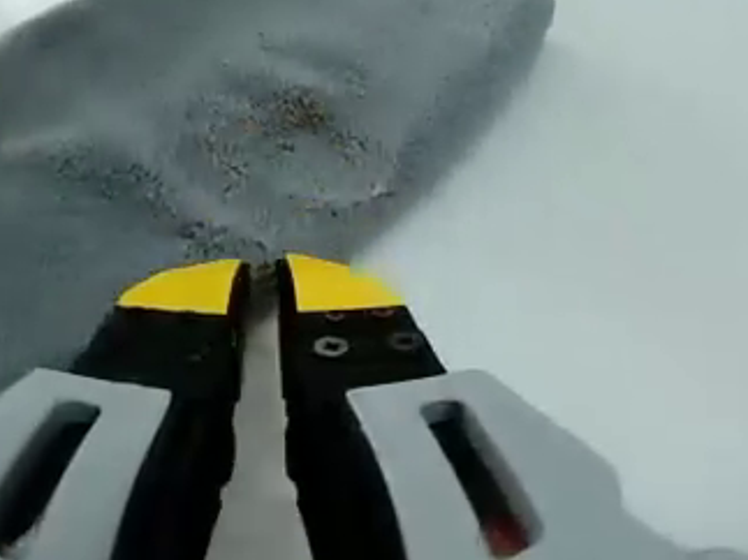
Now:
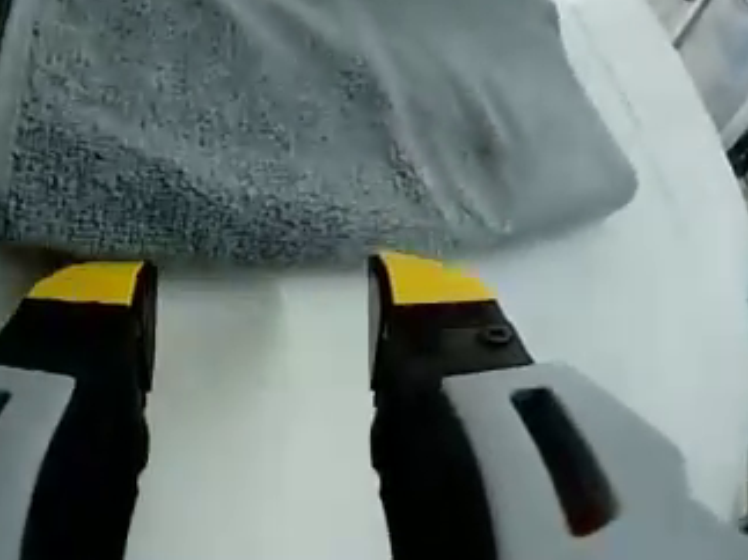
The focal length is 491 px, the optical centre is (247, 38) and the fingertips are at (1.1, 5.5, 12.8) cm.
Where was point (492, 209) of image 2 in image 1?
[351, 179]
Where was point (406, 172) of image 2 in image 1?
[193, 231]
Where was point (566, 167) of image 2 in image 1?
[448, 41]
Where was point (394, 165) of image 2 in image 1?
[177, 232]
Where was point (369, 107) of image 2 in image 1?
[128, 190]
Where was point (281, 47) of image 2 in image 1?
[23, 196]
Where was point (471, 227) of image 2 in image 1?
[318, 227]
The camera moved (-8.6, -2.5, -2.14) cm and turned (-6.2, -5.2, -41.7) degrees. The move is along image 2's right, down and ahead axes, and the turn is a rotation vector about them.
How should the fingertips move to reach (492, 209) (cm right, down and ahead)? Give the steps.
Same point in image 1: (351, 179)
Lens distortion: too large to triangulate
Estimated depth ≈ 18.4 cm
Right of the camera ≈ 10.5 cm
Down from the camera ≈ 7.4 cm
Offset = (right, down, depth) - fingertips = (10.5, 7.4, 18.4) - (1.1, 5.5, 12.8) = (9.4, 1.9, 5.6) cm
Between the fingers? no
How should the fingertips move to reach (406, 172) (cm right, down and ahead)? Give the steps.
Same point in image 1: (193, 231)
Lens distortion: small
Corrected for the turn = (193, 231) rotated by (6.2, 5.2, 41.7) degrees = (144, 109)
Disparity in x = 144 - 406 = -262 px
Pixels from centre = 144 - 247 = -103 px
Depth = (focal length · move right - pixels from centre · move ahead) / disparity = (491 · (-8.6) - (-103) · (-2.14)) / (-262) = (-4222.6 - 220.42) / (-262) = -4443.02 / (-262) = 17.0 cm
Right of the camera ≈ 5.8 cm
Down from the camera ≈ 4.9 cm
Offset = (right, down, depth) - fingertips = (5.8, 4.9, 17.0) - (1.1, 5.5, 12.8) = (4.7, -0.6, 4.2) cm
Between the fingers? no
